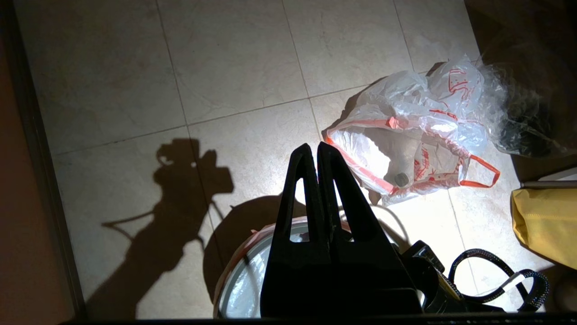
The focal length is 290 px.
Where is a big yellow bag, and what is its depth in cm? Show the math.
Position in the image: (543, 209)
Edges: (544, 189), (544, 255)
Size in the image = 255 - 189 = 66 px
Physical size: about 15.4 cm
Distance from the camera = focal length * physical size / size in the image = 290 * 15.4 / 66 = 67.7 cm
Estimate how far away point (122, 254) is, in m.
0.663
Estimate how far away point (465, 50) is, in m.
0.739
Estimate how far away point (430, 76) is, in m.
0.695
